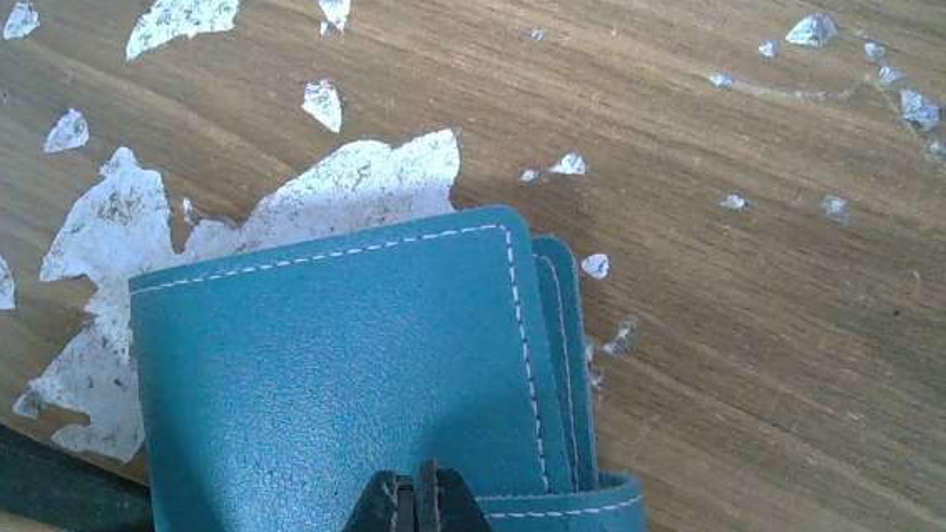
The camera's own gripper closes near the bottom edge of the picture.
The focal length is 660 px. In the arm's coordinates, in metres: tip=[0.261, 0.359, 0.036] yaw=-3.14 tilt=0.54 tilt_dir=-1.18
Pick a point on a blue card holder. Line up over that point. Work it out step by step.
Blue card holder: pixel (345, 367)
Going straight down, the gripper lands at: (446, 468)
Error right in the picture ≈ -0.013 m
Error up in the picture ≈ 0.020 m
Picture right, in the arm's axes = (cos(yaw), sin(yaw)) = (cos(-3.14), sin(-3.14)) = (-1.000, -0.002)
Picture up, in the arm's axes = (-sin(yaw), cos(yaw)) = (0.002, -1.000)
Move = error right * picture right + error up * picture up = -0.013 * (-1.000, -0.002) + 0.020 * (0.002, -1.000) = (0.013, -0.020) m
Goal = tip + move = (0.261, 0.359) + (0.013, -0.020) = (0.274, 0.339) m
Distance to move = sqrt(0.013^2 + (-0.020)^2) = 0.024 m
Lined up before moving (within 0.02 m)? 0.024 >= 0.02, so no
